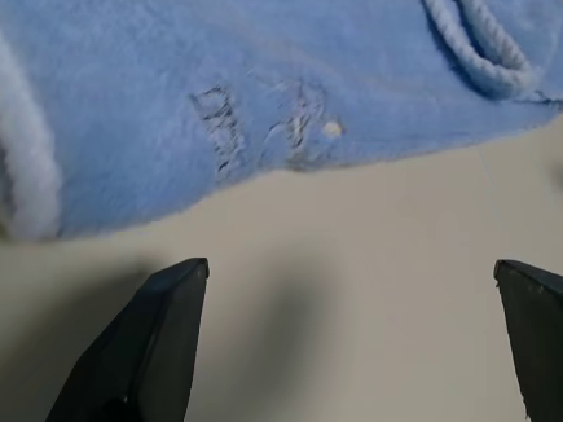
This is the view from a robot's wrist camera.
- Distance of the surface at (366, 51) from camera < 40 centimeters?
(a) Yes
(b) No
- (a) Yes
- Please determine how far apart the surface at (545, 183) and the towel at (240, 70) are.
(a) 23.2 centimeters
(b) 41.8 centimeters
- (a) 23.2 centimeters
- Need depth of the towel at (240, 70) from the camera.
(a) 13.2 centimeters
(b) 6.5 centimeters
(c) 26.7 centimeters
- (a) 13.2 centimeters
